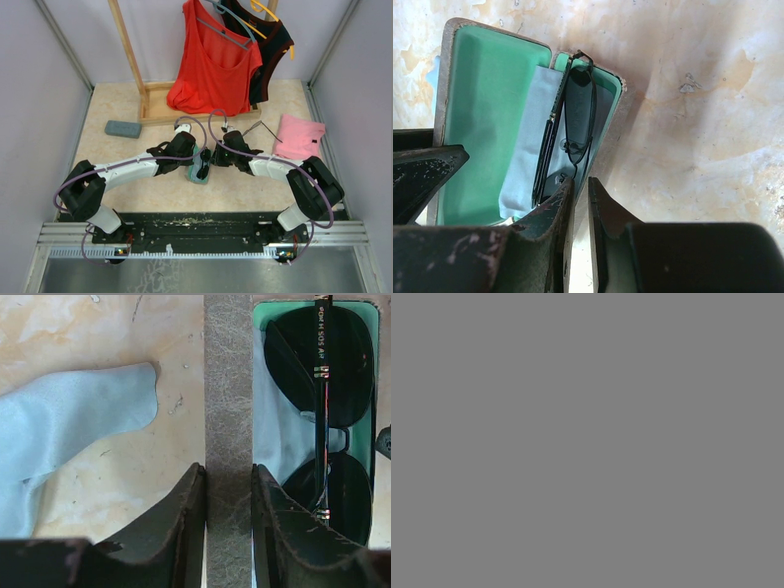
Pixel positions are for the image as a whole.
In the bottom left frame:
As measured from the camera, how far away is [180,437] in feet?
0.696

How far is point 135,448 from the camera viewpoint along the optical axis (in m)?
0.211

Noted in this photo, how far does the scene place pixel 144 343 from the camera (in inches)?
7.99

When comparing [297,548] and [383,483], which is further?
[383,483]

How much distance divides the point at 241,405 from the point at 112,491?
11.0 cm

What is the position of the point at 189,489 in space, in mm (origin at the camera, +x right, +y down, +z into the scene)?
(-1, 14, 117)

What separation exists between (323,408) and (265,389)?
3.6 centimetres

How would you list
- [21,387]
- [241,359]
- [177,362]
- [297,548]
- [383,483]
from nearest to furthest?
[297,548], [241,359], [21,387], [177,362], [383,483]

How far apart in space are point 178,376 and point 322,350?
76 millimetres

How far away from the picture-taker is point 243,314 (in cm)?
12.6

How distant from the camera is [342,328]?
17.6 centimetres

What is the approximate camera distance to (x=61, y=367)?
0.201 m

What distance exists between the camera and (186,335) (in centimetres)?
20.4

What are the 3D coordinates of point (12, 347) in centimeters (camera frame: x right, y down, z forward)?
(-9.1, -4.7, 19.8)

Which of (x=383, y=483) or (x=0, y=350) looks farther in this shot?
(x=383, y=483)

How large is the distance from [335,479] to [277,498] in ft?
0.317

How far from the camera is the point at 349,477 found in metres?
0.191
